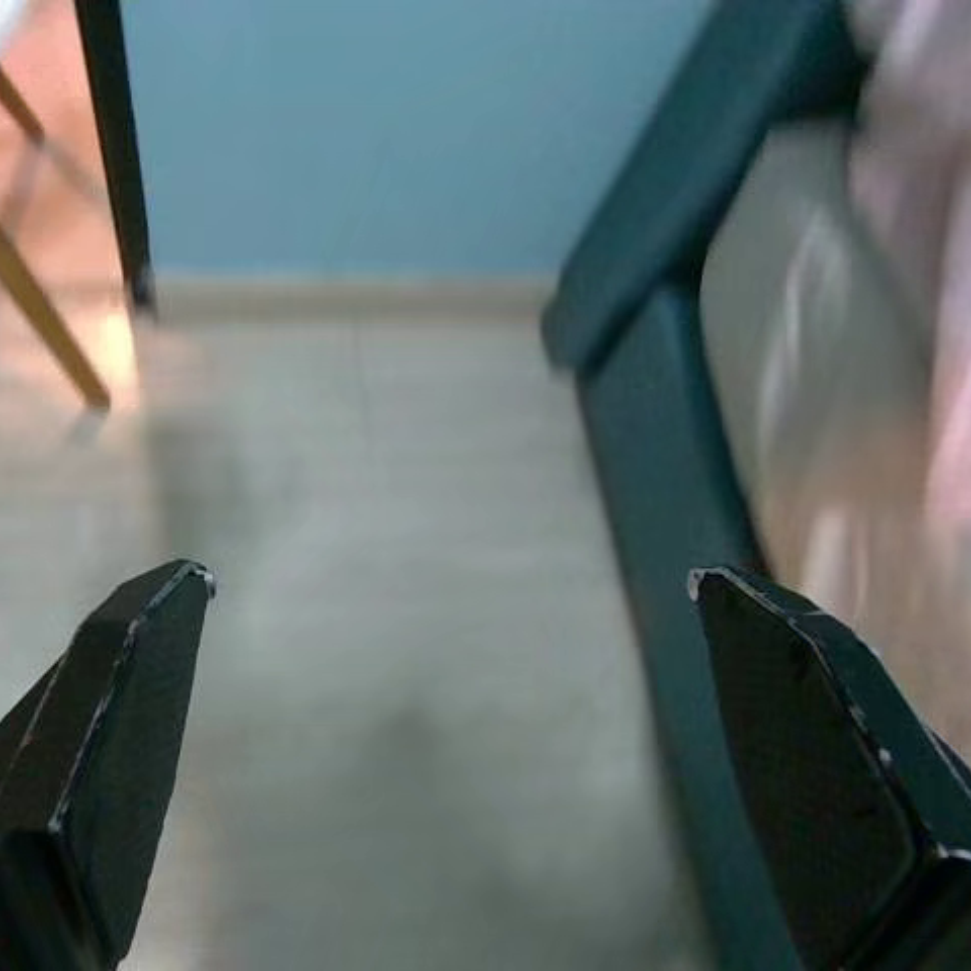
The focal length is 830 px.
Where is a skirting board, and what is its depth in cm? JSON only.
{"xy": [185, 298], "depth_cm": 92.3}
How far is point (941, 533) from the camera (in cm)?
45.7
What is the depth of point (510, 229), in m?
0.896
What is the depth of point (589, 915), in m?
0.770
